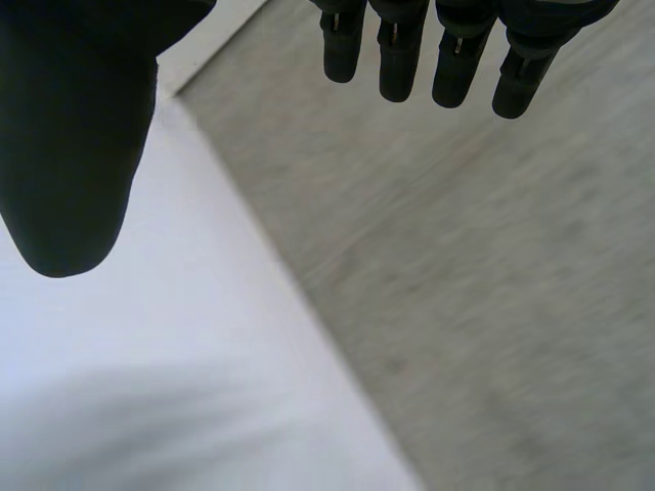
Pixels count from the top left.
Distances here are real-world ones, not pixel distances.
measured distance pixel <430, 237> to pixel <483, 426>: 28.2 cm
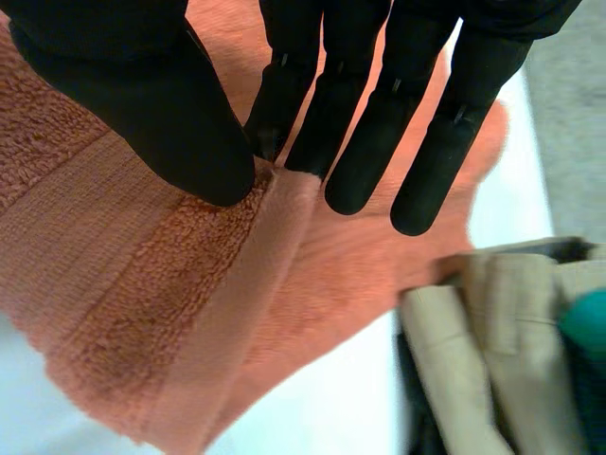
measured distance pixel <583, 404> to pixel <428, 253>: 12.3 cm
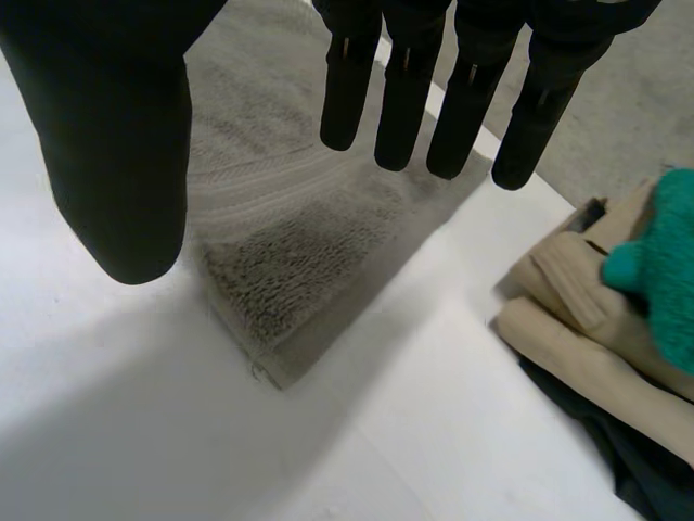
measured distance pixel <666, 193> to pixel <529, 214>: 16.3 cm
